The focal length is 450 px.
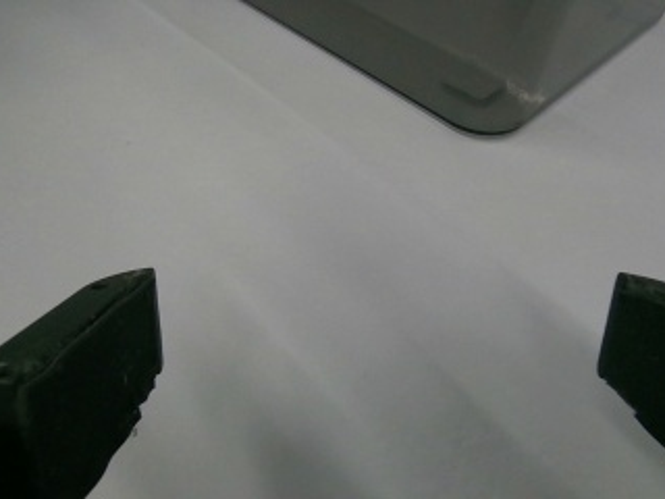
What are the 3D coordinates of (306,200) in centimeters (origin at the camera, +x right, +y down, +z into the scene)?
(-0.9, -1.8, 16.6)

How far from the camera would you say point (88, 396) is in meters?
0.067

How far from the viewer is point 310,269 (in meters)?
0.149

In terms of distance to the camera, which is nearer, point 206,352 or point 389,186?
point 206,352

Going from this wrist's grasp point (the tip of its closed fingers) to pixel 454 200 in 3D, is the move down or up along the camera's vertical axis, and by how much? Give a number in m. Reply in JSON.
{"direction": "up", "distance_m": 0.024}

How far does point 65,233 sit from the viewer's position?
0.160 m

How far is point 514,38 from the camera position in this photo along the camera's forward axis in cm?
21.9

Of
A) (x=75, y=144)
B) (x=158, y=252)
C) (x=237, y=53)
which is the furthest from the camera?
(x=237, y=53)

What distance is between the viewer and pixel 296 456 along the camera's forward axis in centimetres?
11.6

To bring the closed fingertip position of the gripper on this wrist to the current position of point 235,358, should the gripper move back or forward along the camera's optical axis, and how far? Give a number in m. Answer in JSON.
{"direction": "forward", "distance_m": 0.019}

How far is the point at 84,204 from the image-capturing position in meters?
0.168

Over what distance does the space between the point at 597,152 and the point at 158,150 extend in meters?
0.176

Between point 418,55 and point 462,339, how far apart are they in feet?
0.481

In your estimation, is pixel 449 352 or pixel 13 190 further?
pixel 13 190

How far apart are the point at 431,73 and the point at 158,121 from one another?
124 millimetres

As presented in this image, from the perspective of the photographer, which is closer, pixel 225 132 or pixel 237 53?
pixel 225 132

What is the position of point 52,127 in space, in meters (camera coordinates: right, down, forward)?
(-0.121, -0.053, 0.195)

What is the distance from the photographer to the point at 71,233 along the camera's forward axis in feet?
0.526

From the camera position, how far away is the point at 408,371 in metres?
0.128

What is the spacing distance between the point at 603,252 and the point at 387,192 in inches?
2.98

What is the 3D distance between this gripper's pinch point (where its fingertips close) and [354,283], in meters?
0.034

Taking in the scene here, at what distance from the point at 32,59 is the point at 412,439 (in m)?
0.250

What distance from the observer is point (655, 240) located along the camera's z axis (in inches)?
5.99

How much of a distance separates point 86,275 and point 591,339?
16.0 centimetres

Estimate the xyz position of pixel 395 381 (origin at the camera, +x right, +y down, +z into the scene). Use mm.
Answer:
(18, 37, 127)

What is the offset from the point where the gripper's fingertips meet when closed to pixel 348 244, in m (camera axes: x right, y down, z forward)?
(-0.004, -0.008, 0.042)

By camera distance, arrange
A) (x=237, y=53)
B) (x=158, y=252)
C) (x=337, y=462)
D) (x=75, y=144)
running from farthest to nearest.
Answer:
(x=237, y=53), (x=75, y=144), (x=158, y=252), (x=337, y=462)
